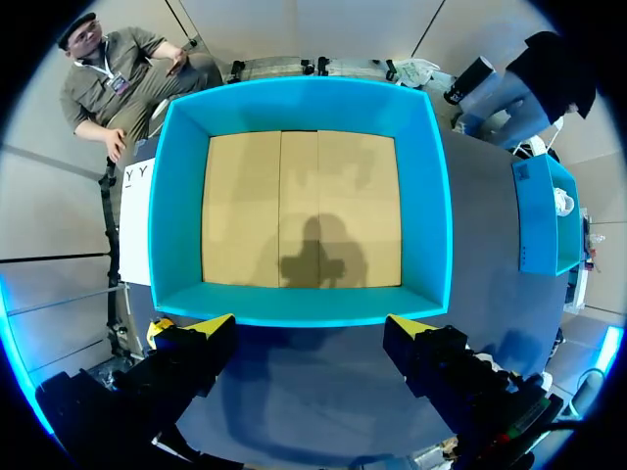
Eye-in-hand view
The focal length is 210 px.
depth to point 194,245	315 mm
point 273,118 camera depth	298 mm
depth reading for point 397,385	345 mm
